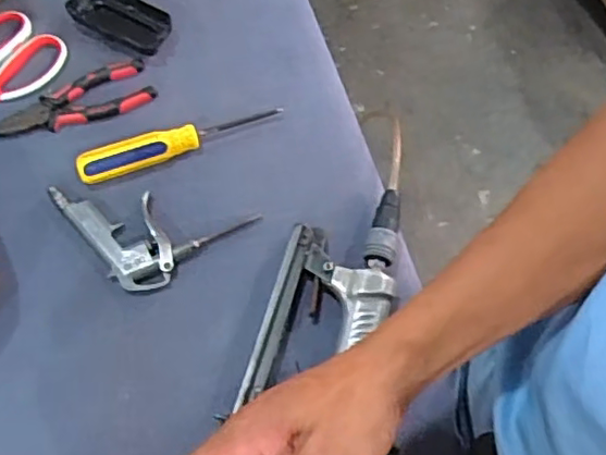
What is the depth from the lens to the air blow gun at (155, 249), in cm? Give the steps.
Edges: (57, 209), (259, 220)
Physical size across the view ≈ 18.4 cm
Apparent size = √((259 - 57)² + (220 - 209)²) = 202 px
Focal length ≈ 660 px
Depth = focal length × physical size / apparent size = 660 × 18.4 / 202 = 60.1 cm
